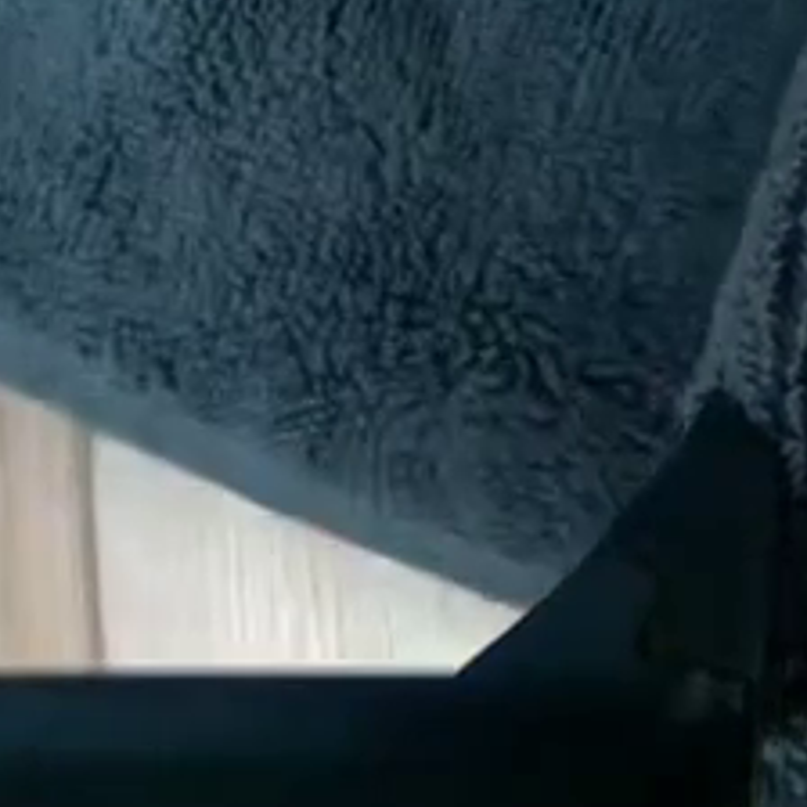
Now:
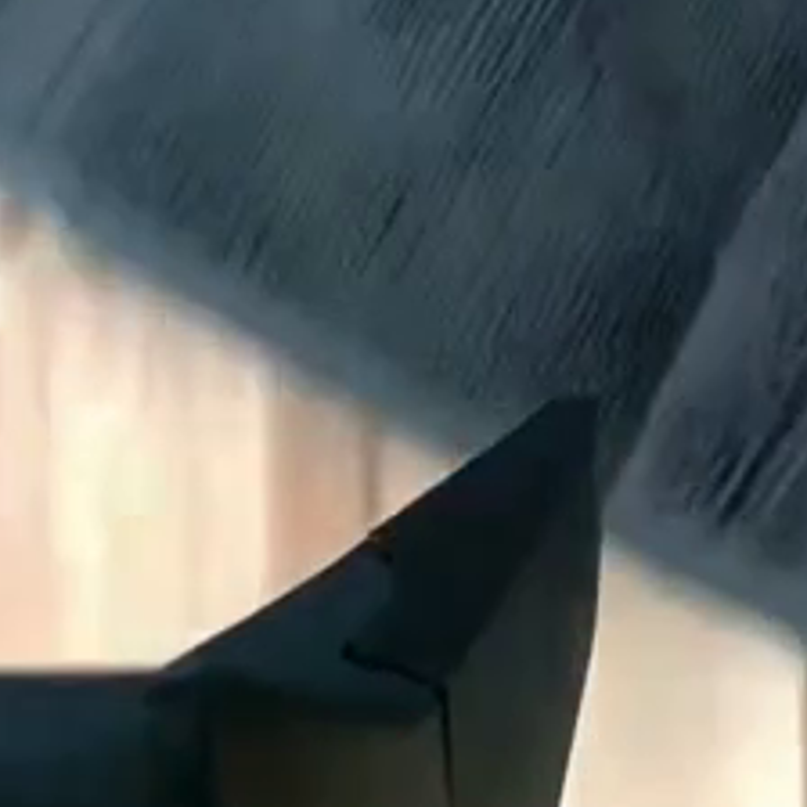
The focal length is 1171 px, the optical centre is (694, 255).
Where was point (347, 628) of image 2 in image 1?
on the gripper
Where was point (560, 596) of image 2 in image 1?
on the gripper
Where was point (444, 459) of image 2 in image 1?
[172, 492]
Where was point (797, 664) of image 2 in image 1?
hidden
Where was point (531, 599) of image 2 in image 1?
on the gripper
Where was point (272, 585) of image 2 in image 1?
out of view
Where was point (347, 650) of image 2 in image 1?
on the gripper
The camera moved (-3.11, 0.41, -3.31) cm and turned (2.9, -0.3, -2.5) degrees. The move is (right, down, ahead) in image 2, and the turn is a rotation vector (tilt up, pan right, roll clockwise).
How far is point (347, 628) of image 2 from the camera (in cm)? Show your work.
In image 1: it moves with the camera, so can't triangulate
Estimated depth ≈ 6.1 cm
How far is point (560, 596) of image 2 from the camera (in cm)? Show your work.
In image 1: it moves with the camera, so can't triangulate
Estimated depth ≈ 8.2 cm
